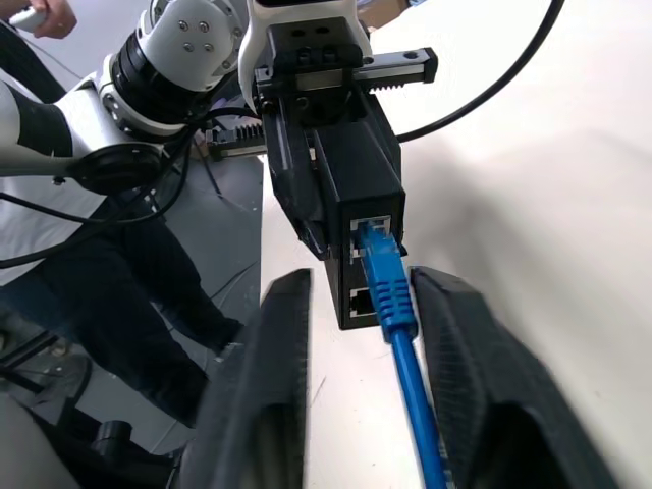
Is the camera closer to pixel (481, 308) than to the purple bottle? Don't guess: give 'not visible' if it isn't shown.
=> not visible
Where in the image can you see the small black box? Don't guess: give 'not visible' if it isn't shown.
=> (360, 184)
